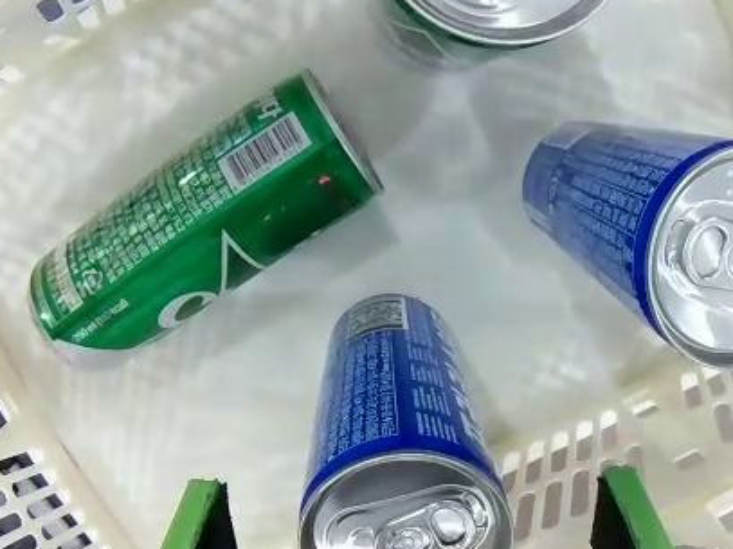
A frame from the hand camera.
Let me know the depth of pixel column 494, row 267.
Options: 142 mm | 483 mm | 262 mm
262 mm
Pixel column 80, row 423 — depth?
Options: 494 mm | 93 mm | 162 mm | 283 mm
283 mm
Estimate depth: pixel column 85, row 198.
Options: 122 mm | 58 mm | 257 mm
257 mm
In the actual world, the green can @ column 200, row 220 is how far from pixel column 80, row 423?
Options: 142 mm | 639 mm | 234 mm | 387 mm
142 mm
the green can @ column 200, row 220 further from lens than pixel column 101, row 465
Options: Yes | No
No
